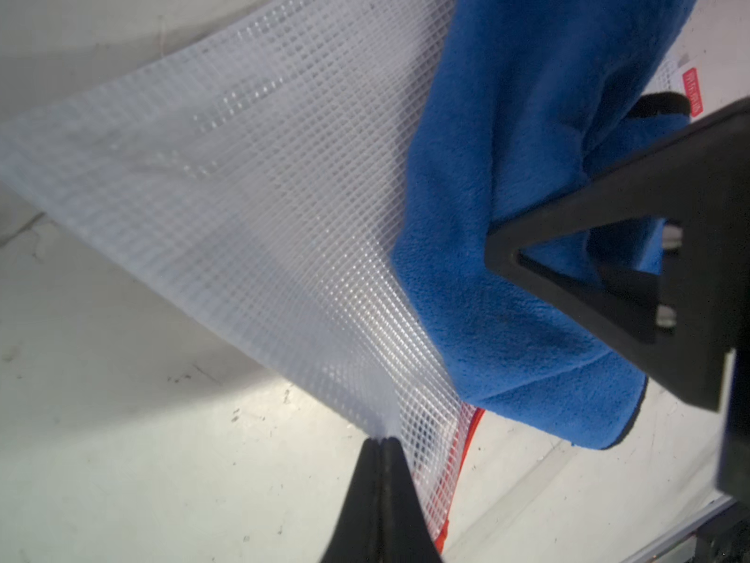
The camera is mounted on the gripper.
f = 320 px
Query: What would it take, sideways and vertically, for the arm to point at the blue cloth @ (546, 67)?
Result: Shift 0.047 metres right and 0.098 metres up.
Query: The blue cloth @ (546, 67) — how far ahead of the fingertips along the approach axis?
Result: Looks like 0.048 metres.
